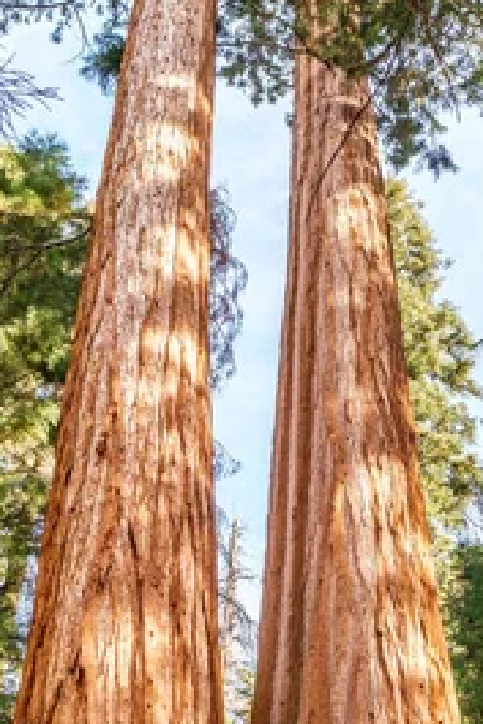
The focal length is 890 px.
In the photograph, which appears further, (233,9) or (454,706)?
(233,9)

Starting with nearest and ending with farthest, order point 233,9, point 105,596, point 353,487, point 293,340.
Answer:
point 105,596 < point 353,487 < point 293,340 < point 233,9

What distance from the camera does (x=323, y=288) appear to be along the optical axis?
13.5 ft

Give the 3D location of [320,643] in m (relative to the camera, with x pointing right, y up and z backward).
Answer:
(0.26, -0.92, -2.82)

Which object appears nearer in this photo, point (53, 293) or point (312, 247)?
point (312, 247)

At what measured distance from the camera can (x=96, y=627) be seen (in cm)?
239

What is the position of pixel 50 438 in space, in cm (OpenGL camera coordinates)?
(-200, -85, -974)

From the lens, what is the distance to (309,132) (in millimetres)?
5454

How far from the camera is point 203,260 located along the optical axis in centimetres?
376

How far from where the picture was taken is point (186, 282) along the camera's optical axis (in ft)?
11.7

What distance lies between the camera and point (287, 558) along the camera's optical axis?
337 centimetres

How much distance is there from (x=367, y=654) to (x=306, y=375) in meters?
1.56

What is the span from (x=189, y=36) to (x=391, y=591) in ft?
10.8

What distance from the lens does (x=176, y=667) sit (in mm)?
2381

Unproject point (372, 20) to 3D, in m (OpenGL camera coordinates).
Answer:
(0.70, 1.75, -4.96)

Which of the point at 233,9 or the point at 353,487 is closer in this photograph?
the point at 353,487

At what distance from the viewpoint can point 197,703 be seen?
2.39m

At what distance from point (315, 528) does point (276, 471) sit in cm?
63

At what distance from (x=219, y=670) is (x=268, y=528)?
3.57 feet

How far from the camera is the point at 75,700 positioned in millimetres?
2229

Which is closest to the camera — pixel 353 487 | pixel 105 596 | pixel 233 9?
pixel 105 596

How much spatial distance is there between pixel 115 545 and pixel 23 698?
1.62ft

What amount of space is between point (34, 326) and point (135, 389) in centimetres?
674
